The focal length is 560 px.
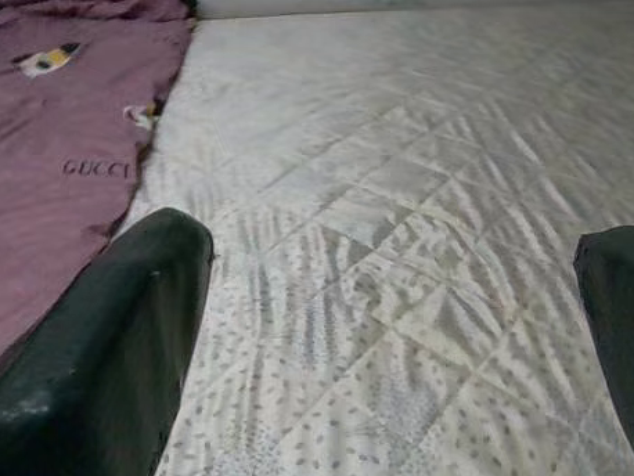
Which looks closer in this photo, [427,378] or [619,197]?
[427,378]

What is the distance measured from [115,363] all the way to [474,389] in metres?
0.50

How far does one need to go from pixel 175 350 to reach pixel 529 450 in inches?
18.10

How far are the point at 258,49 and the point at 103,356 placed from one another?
1167mm

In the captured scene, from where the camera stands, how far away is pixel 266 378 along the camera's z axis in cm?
54.1

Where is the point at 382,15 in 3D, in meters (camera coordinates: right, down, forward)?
(0.154, -0.521, 1.292)

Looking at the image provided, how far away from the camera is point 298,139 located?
0.88 meters

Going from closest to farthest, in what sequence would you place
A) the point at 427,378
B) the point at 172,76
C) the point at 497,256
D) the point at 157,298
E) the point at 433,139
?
the point at 157,298 → the point at 427,378 → the point at 497,256 → the point at 433,139 → the point at 172,76

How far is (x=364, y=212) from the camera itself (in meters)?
0.73

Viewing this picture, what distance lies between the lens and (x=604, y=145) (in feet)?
2.73

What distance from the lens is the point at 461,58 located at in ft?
3.58

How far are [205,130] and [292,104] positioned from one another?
16.0 cm

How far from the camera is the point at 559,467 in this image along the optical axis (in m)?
0.46

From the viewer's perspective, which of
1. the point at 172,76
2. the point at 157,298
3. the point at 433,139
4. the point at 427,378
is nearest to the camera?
the point at 157,298

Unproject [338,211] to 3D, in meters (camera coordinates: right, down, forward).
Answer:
(0.028, -0.036, 0.732)

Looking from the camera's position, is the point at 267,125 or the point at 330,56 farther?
the point at 330,56

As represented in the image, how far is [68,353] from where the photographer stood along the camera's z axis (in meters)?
0.06

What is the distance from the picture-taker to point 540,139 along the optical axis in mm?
848

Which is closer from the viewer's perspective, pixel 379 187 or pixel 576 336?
pixel 576 336

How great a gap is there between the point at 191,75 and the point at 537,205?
0.68 m

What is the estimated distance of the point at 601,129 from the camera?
867mm

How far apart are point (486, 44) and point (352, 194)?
60.3cm

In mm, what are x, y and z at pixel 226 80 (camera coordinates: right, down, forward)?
(-167, -292, 1043)
